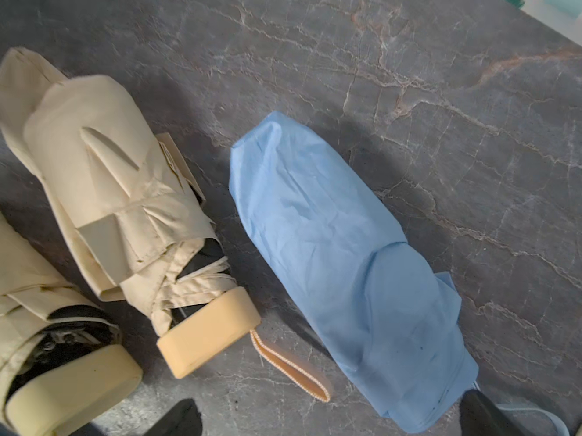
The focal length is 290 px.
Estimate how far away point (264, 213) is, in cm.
16.0
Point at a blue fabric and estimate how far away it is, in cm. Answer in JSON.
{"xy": [371, 298], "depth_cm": 14.9}
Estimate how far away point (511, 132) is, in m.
0.21
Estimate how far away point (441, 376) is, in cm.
15.2
